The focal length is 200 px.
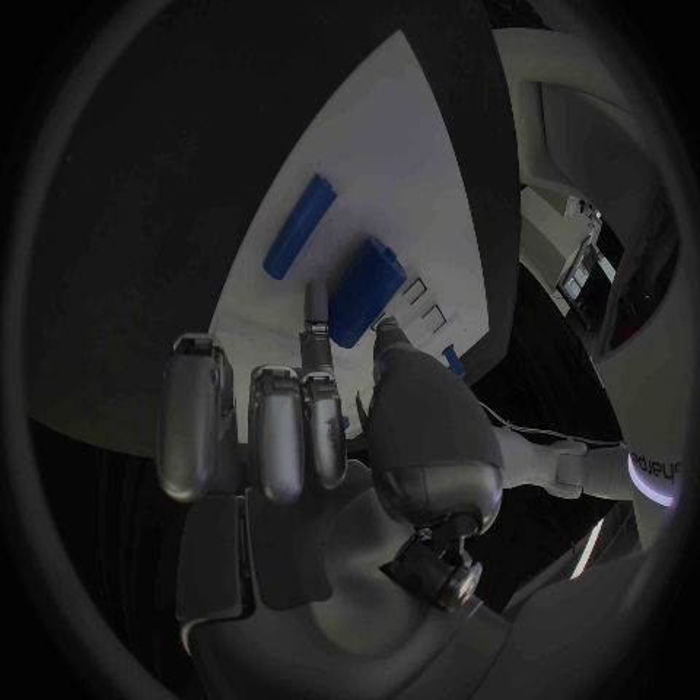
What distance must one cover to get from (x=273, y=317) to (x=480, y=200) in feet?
0.628

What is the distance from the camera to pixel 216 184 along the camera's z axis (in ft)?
0.243

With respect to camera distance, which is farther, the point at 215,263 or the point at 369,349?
the point at 369,349

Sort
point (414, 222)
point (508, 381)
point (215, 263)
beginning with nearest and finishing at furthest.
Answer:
point (215, 263) → point (414, 222) → point (508, 381)

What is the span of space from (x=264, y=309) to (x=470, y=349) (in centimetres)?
37.9

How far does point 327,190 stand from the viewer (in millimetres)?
83

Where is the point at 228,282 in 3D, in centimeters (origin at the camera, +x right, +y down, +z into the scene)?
(-7.5, -3.5, 11.0)

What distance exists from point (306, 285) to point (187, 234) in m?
0.082

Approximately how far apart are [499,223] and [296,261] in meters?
0.205

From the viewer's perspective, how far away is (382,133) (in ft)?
0.264

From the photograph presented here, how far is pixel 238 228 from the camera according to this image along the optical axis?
0.094m

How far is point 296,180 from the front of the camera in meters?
0.086

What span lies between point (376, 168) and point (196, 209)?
102mm

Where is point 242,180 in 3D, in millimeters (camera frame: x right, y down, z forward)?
(-52, -69, 78)

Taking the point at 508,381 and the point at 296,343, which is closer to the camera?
the point at 296,343

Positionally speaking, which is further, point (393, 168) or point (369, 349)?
point (369, 349)

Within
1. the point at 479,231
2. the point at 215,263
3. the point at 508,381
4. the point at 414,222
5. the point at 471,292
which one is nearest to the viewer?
the point at 215,263

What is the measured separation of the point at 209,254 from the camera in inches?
3.76

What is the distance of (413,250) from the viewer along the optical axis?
143 millimetres

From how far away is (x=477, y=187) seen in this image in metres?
0.118

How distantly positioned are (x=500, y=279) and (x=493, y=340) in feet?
0.714

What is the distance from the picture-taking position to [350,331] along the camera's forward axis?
0.432ft

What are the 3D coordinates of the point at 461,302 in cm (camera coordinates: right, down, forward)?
(14.6, -4.7, 21.7)
